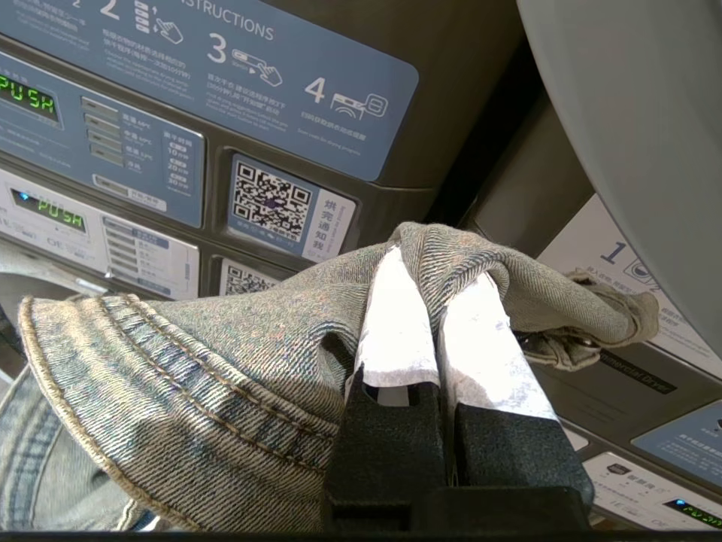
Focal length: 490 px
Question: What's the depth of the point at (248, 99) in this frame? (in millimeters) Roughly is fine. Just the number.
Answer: 334

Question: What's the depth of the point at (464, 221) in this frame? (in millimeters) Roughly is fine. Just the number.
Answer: 405

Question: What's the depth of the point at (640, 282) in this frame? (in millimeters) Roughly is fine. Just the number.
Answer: 318

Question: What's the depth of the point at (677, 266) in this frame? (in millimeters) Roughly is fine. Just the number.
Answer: 160

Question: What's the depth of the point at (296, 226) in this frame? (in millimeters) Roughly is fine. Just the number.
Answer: 425

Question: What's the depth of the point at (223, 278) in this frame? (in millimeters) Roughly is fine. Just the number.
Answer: 510

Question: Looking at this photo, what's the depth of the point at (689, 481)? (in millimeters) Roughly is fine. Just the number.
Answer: 459

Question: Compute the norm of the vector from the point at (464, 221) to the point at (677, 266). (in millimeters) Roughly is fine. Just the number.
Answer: 250

